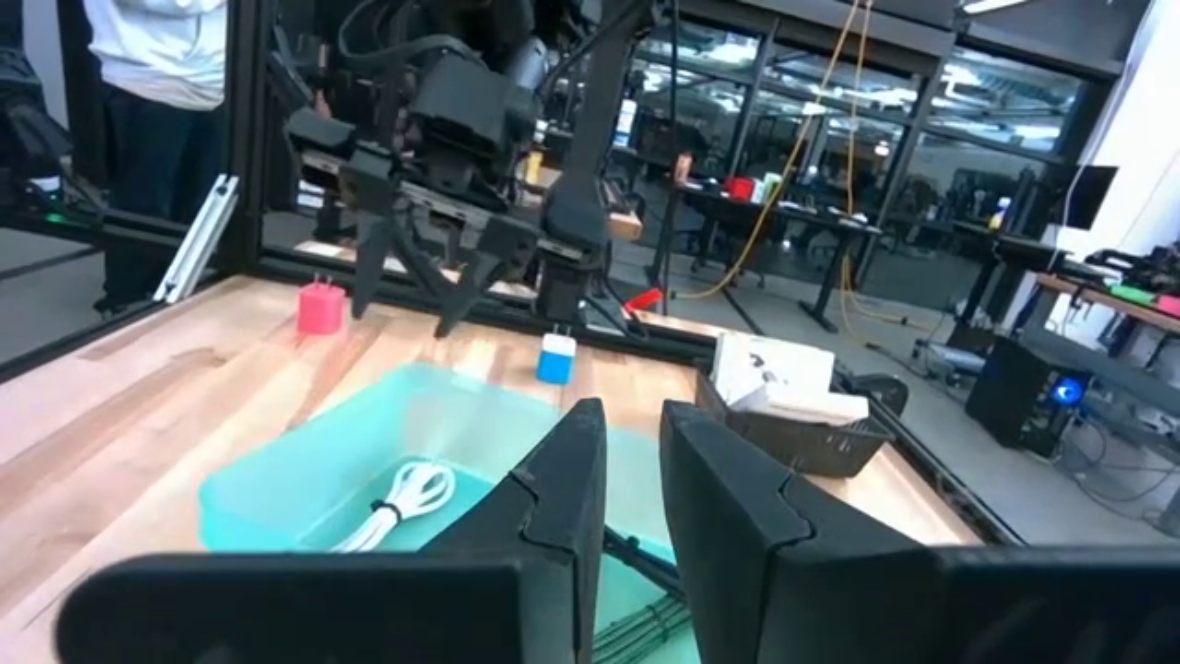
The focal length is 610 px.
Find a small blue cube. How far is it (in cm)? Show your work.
Pixel: (559, 347)
Edges: (552, 383), (560, 336)
Size in the image = √((560 - 552)² + (383 - 336)²) = 48 px
Real size ≈ 4.6 cm
Depth = focal length · real size / size in the image = 610 · 4.6 / 48 = 58.5 cm
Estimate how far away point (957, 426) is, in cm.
303.6
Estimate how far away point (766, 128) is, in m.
4.373
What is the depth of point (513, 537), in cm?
6.0
